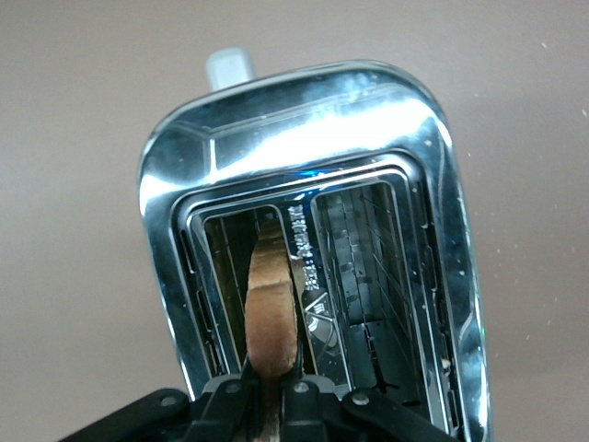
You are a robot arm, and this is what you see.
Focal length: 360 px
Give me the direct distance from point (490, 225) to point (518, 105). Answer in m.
0.111
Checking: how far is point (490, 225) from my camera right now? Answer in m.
0.341
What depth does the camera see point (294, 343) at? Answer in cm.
13.4
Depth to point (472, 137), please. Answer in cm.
32.8
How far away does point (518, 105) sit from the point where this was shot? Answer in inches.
12.6
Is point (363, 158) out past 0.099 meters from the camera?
Yes
